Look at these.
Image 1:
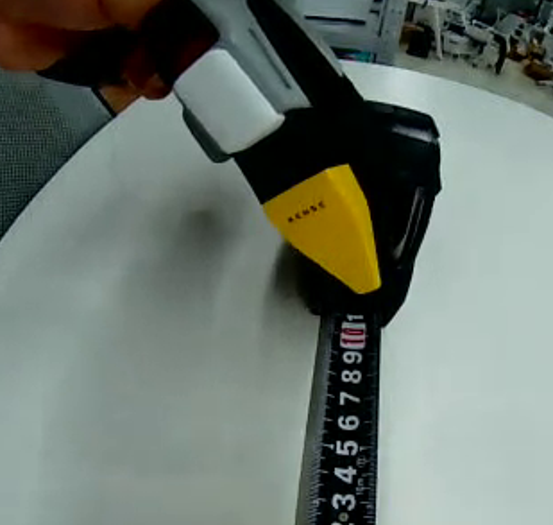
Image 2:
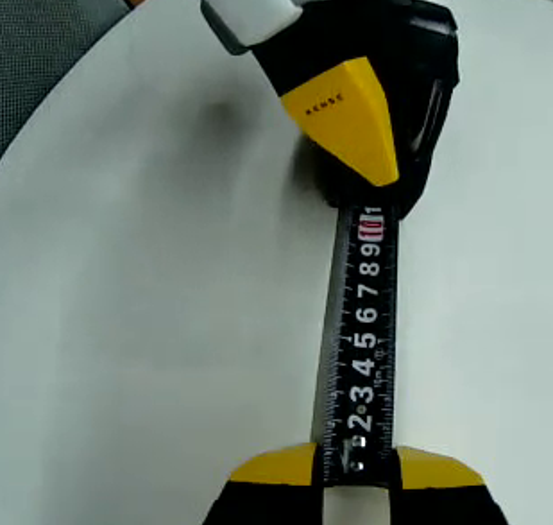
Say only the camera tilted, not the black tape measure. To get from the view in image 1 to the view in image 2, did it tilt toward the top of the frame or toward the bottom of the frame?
toward the bottom of the frame
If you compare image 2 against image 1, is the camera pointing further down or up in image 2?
down
